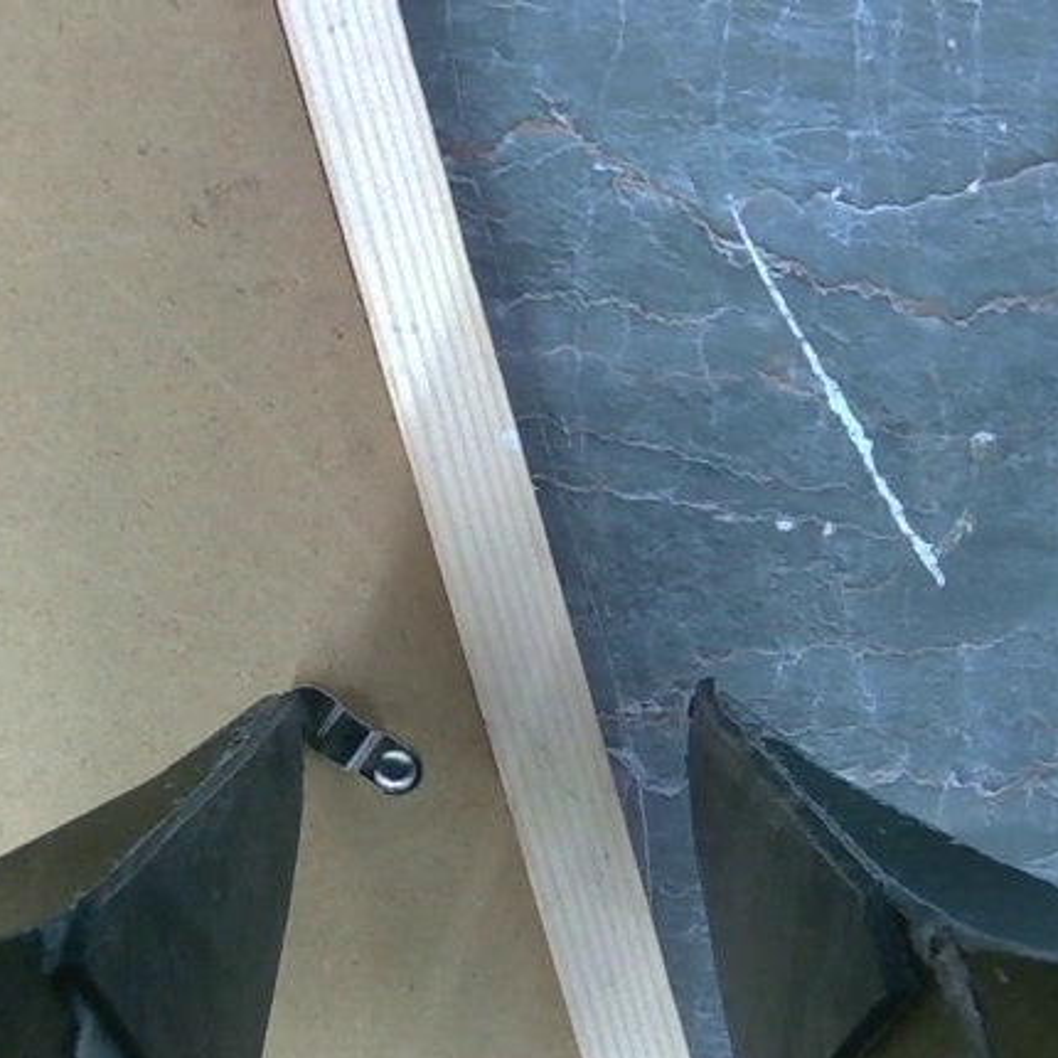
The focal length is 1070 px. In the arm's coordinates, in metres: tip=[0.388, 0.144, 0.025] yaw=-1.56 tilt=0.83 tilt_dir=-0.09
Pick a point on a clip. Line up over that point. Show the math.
Clip: at (367, 751)
Spot straight below the gripper: (492, 708)
Offset right in the image ≈ -0.018 m
Offset up in the image ≈ -0.007 m
Image right, in the arm's axes = (cos(yaw), sin(yaw)) = (cos(-1.56), sin(-1.56)) = (0.011, -1.000)
Image up, in the arm's axes = (-sin(yaw), cos(yaw)) = (1.000, 0.011)
Move = offset right · image right + offset up · image up = -0.018 · (0.011, -1.000) + (-0.007) · (1.000, 0.011) = (-0.007, 0.018) m
Goal = tip + move = (0.388, 0.144) + (-0.007, 0.018) = (0.381, 0.162) m
Length of the move = √((-0.007)² + 0.018²) = 0.019 m
Lined up before the move (within 0.02 m)? 0.019 < 0.02, so yes
